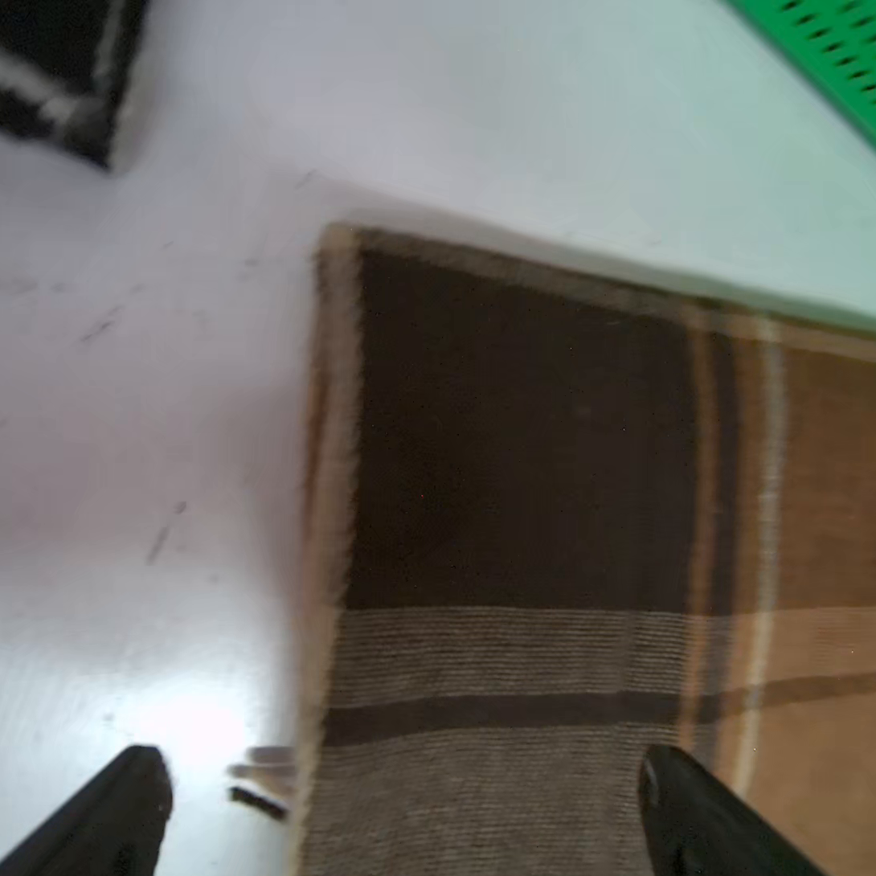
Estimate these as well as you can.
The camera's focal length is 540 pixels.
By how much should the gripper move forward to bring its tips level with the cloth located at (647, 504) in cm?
7.5 cm

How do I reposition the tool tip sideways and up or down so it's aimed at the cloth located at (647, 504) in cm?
right by 7.3 cm; up by 0.9 cm

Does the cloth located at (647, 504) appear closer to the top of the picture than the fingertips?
yes

